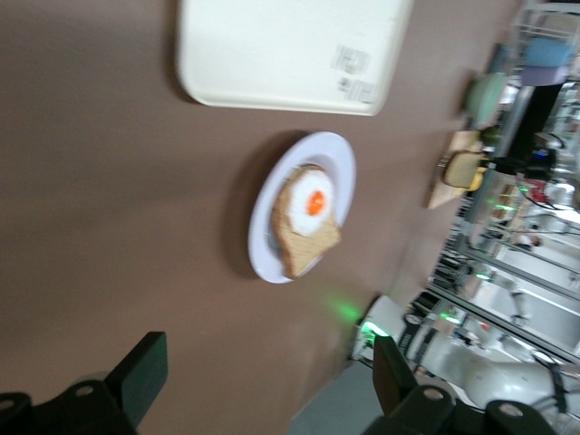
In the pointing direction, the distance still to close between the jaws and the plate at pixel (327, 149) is 314 millimeters.
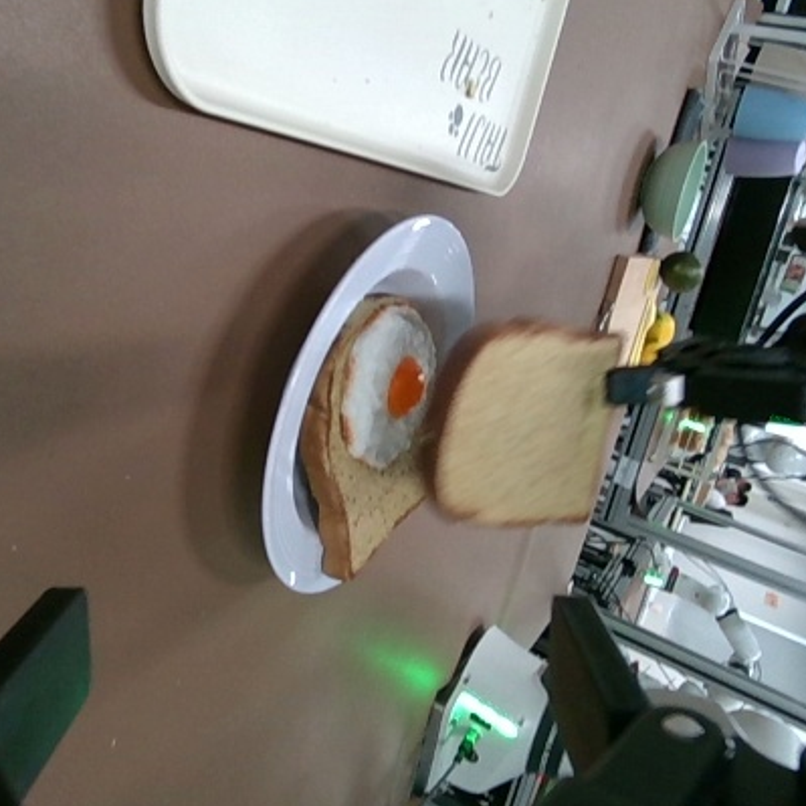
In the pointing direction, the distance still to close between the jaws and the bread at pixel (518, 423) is 326 millimeters.
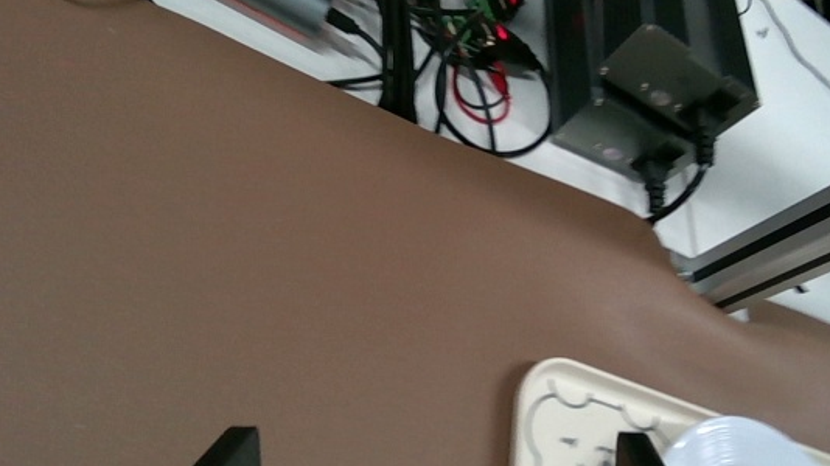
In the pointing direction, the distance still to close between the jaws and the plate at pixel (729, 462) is 203 millimeters.
